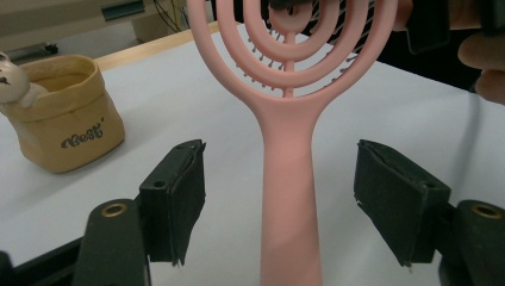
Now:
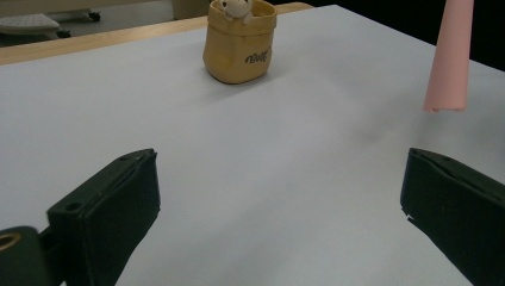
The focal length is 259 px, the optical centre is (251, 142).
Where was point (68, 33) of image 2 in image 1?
hidden
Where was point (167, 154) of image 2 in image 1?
out of view
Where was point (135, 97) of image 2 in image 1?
out of view
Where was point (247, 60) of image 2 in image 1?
[64, 144]
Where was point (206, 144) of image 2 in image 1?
out of view
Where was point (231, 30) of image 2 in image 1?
[15, 116]
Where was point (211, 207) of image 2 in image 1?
out of view
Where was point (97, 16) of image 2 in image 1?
[54, 48]
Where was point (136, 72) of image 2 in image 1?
out of view
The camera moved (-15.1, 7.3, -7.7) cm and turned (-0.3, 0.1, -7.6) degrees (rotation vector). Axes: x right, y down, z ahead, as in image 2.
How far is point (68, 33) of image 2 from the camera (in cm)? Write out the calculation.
Match in image 1: hidden, so can't triangulate
Depth: about 155.7 cm
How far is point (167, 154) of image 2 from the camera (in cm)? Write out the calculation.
Match in image 1: out of view, so can't triangulate
Depth: about 22.1 cm
